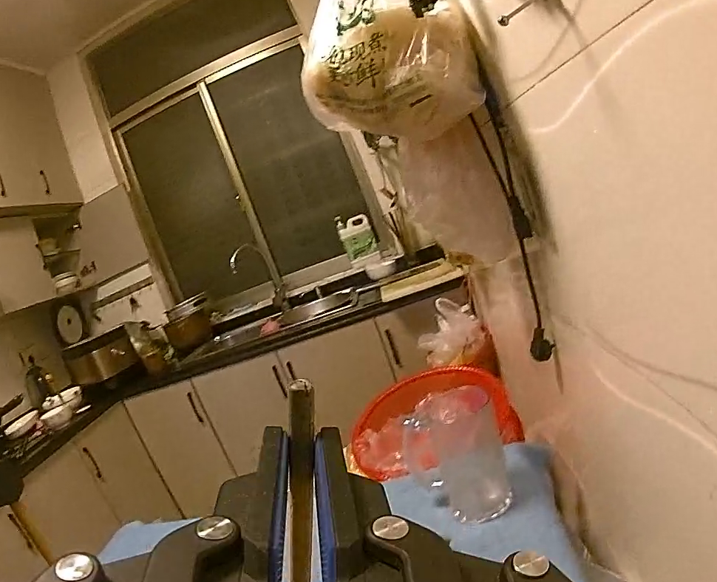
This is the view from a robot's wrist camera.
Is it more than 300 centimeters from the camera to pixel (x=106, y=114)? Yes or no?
no
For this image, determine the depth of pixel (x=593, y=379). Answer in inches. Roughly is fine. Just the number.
21
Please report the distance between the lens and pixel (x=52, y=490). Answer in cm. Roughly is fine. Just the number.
111
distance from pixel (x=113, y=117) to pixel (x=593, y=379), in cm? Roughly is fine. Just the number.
244
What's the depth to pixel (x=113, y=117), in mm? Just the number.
2055
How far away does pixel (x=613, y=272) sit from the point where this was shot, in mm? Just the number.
400
